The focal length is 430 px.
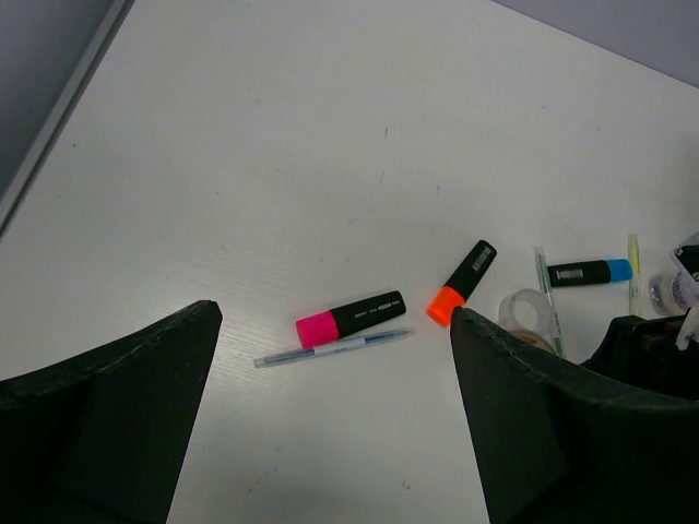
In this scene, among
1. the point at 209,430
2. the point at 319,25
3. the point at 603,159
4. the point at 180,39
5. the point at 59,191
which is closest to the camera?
the point at 209,430

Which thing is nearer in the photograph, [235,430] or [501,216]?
[235,430]

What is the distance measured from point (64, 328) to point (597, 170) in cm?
59.9

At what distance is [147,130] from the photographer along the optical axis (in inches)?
16.15

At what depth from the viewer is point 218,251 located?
39.3 cm

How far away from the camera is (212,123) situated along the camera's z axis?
0.428 meters

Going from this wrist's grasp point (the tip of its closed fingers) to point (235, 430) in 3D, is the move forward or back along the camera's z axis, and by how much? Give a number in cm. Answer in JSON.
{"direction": "forward", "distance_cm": 20.5}

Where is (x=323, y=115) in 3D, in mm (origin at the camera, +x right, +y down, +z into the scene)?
(-28, -163, 461)

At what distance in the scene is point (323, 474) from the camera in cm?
36.1

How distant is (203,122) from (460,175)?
0.914 ft

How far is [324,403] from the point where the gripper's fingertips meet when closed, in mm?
252

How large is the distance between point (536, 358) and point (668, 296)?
0.528 metres

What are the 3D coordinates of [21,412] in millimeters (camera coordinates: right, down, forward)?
(-48, 21, 62)

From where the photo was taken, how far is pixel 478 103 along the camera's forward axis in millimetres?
518

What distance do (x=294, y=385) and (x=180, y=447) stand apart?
10.28 inches

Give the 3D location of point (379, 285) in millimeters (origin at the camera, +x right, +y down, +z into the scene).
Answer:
(29, 19, 421)

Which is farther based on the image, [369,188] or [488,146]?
[488,146]

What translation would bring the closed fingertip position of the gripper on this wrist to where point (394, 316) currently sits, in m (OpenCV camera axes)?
(0.049, 0.031, 0.258)

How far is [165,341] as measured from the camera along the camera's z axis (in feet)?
0.358

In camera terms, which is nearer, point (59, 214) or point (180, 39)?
point (59, 214)

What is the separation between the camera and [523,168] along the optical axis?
0.506 meters

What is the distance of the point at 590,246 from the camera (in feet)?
1.629

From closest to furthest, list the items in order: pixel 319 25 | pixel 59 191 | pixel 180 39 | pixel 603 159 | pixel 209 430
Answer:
pixel 209 430, pixel 59 191, pixel 180 39, pixel 319 25, pixel 603 159

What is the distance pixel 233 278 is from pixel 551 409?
0.344 metres

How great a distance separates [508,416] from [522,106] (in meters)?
0.529

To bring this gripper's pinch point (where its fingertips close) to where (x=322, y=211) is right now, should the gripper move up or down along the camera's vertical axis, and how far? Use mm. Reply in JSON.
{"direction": "up", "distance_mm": 71}

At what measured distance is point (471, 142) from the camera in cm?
49.8
